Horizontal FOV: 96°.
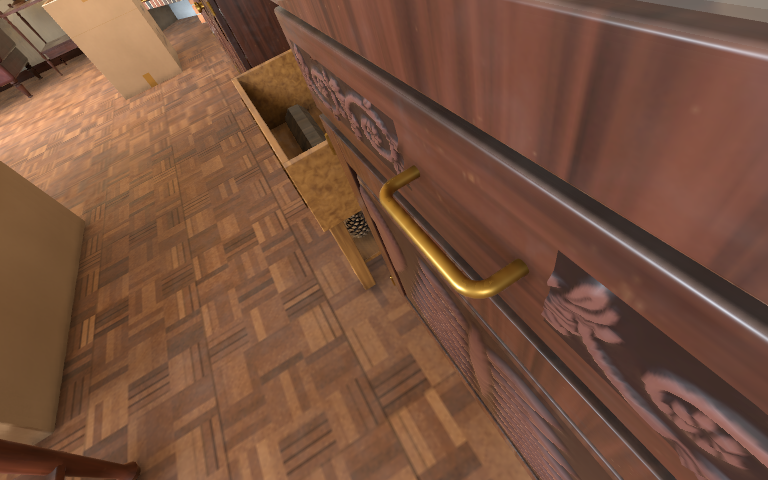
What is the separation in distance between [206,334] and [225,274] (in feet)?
0.68

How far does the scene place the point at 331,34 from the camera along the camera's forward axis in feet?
0.77

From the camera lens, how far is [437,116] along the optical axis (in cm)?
17.0

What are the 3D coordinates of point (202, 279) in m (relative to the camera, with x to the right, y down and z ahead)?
(-0.600, 0.131, 1.149)

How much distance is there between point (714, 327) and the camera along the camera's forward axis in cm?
9.3

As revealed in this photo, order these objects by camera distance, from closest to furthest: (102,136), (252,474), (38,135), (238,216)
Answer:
(252,474)
(238,216)
(102,136)
(38,135)

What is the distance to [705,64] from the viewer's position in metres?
0.06

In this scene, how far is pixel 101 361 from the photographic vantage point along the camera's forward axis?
1045mm

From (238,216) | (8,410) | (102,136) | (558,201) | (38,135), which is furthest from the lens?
(38,135)

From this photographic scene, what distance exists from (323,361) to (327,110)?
2.127 feet

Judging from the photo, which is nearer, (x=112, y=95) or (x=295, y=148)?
(x=295, y=148)

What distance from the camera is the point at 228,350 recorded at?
3.122 ft

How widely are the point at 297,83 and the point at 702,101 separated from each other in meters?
1.07

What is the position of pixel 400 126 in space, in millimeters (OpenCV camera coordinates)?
(10, -72, 219)

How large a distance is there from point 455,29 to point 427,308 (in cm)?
43.6

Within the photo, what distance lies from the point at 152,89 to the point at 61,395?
2.22m

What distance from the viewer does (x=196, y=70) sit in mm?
2473

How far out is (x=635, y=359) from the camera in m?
0.13

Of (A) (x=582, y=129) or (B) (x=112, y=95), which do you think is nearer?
(A) (x=582, y=129)

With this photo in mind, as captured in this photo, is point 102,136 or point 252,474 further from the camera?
point 102,136

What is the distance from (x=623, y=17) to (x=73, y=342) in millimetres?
1537

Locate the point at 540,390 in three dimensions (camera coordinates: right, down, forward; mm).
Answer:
(117, 113, 260)

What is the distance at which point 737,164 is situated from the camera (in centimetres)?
6.6
